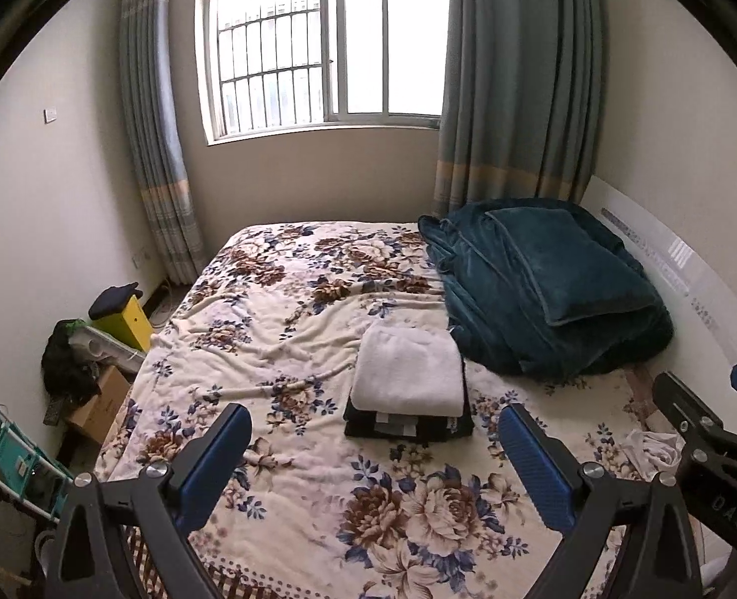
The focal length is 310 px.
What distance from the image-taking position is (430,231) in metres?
1.23

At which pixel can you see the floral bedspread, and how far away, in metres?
[281,327], 0.927 metres

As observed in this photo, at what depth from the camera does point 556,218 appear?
38.95 inches

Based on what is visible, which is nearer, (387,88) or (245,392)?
(245,392)

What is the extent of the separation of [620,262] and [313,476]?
1.04 meters

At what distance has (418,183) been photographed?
5.023 feet

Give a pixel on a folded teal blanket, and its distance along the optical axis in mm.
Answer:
(550,287), 738 mm

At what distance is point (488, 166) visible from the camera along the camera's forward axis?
1340 millimetres

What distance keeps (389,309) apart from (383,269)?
0.21m

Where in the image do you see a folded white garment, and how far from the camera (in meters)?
(408, 371), 0.652 meters

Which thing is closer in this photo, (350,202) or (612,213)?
(612,213)

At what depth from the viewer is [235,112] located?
1.48 meters

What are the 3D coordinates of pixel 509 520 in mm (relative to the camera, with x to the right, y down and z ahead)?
(302, 465, 467)

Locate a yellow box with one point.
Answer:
(127, 319)

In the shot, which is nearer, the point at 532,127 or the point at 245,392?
the point at 245,392

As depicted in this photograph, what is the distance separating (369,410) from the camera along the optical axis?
0.62 m

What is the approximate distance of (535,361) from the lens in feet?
2.25

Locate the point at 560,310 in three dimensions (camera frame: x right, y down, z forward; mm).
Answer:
(499, 22, 675)

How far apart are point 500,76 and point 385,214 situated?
997 millimetres

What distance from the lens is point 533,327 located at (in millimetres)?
722

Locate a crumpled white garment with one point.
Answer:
(654, 449)

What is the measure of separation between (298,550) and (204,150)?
1.92 m
